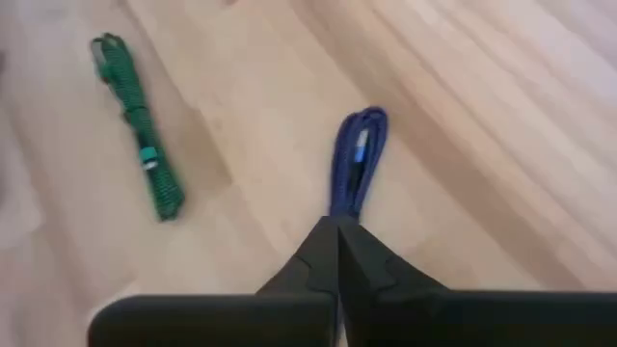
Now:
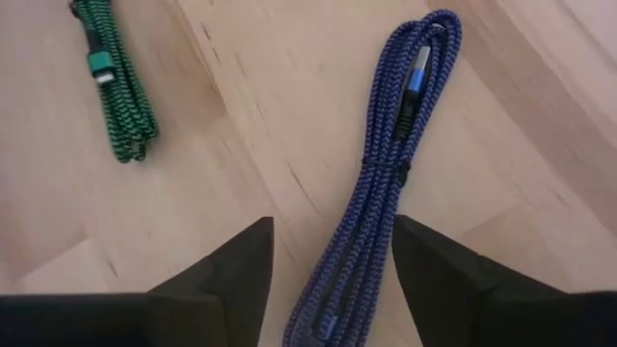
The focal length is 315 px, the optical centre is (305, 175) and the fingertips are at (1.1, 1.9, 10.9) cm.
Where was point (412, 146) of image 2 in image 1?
[360, 201]
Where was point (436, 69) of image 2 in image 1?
[373, 144]
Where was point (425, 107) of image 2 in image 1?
[367, 173]
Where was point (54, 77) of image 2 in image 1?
[109, 163]
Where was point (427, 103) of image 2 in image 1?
[368, 170]
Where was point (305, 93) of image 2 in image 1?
[286, 166]
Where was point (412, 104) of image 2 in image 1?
[358, 171]
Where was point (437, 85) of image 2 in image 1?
[375, 155]
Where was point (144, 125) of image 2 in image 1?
[177, 195]
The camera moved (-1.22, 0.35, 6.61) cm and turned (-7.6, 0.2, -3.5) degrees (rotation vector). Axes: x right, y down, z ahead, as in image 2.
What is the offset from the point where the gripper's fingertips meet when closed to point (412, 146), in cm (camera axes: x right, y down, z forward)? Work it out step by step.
Match in image 1: (360, 201)
Lens distortion: small
Without the rotation = (360, 201) rotated by (7.6, -0.2, 3.5) degrees = (358, 162)
Parallax in x = 358 - 412 = -54 px
Pixels from centre = 358 - 305 = 53 px
Depth = (focal length * move right - pixels from centre * move ahead) / parallax = (315 * (-1.22) - 53 * 6.61) / (-54) = (-384.3 - 350.33) / (-54) = -734.63 / (-54) = 13.6 cm
Right of the camera = (x - centre x) * depth / focal length = (412 - 305) * 13.6 / 315 = 4.6 cm
Down from the camera = (y - centre y) * depth / focal length = (146 - 175) * 13.6 / 315 = -1.3 cm
Offset = (right, down, depth) - fingertips = (4.6, -1.3, 13.6) - (1.1, 1.9, 10.9) = (3.5, -3.2, 2.7) cm
Is that point where the fingertips would close? no
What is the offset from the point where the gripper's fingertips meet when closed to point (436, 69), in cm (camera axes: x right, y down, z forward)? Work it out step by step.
Match in image 1: (373, 144)
Lens distortion: small
Without the rotation = (373, 144) rotated by (7.6, -0.2, 3.5) degrees = (376, 105)
Parallax in x = 376 - 436 = -60 px
Pixels from centre = 376 - 305 = 71 px
Depth = (focal length * move right - pixels from centre * move ahead) / parallax = (315 * (-1.22) - 71 * 6.61) / (-60) = (-384.3 - 469.31) / (-60) = -853.61 / (-60) = 14.2 cm
Right of the camera = (x - centre x) * depth / focal length = (436 - 305) * 14.2 / 315 = 5.9 cm
Down from the camera = (y - centre y) * depth / focal length = (69 - 175) * 14.2 / 315 = -4.8 cm
Offset = (right, down, depth) - fingertips = (5.9, -4.8, 14.2) - (1.1, 1.9, 10.9) = (4.8, -6.7, 3.3) cm
Is that point where the fingertips would close? no
